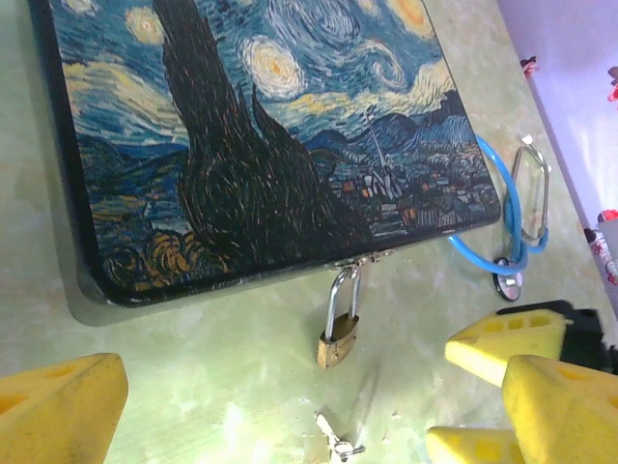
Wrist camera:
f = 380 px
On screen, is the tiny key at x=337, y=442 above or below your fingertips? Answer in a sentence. The tiny key at x=337, y=442 appears below the fingertips in the picture.
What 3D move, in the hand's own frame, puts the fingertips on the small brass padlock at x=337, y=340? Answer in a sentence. Go 13 mm to the right, 89 mm down and 92 mm forward.
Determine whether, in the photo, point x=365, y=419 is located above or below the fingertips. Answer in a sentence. In the photo, point x=365, y=419 is below the fingertips.
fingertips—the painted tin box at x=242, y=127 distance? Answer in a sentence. Measured from the fingertips, the painted tin box at x=242, y=127 is 94 mm away.
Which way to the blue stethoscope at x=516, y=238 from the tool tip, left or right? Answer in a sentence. Measured against the claw, the blue stethoscope at x=516, y=238 lies right.
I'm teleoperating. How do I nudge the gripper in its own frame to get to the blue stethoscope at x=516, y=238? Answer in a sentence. It's 215 mm to the right, 131 mm down and 285 mm forward.
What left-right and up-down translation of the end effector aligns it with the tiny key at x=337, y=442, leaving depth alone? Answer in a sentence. The alignment correction needed for the tiny key at x=337, y=442 in the gripper's frame is 15 mm to the right and 149 mm down.
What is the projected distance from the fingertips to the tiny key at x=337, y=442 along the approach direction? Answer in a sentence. The remaining forward travel before the fingers are even with the tiny key at x=337, y=442 is 68 mm.
